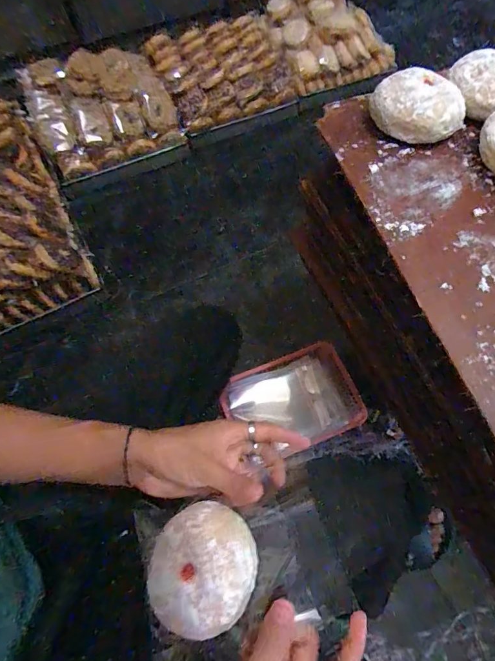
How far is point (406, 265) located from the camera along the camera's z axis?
34.3 cm

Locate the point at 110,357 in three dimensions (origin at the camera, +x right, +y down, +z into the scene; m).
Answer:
(-0.371, 0.073, 1.112)

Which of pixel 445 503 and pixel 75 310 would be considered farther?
pixel 75 310

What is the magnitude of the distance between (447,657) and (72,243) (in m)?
1.19

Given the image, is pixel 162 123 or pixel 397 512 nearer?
pixel 397 512

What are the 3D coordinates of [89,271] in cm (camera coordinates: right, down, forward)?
(-38.8, -14.8, 99.9)

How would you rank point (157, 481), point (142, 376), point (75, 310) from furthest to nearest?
point (142, 376)
point (75, 310)
point (157, 481)

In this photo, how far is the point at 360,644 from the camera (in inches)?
11.39

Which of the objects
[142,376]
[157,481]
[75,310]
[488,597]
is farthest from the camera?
[142,376]

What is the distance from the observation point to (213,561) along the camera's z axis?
30.7cm

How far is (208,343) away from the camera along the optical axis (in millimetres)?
1223

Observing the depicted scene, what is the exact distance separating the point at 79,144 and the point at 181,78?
0.38 metres

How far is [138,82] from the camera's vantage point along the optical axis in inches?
49.61

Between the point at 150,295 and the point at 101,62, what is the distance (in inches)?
28.68

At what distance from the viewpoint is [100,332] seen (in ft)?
3.57

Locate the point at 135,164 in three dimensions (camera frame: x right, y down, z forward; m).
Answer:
(-0.346, -0.519, 1.231)

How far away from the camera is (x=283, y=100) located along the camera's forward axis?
1.30m

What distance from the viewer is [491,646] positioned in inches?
26.36

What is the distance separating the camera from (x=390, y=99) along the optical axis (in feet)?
1.22

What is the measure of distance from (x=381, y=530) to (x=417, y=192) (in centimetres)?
68.9

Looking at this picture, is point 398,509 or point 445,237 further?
point 398,509

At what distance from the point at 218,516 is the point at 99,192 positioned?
45.70 inches

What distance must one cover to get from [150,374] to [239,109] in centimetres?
89.7
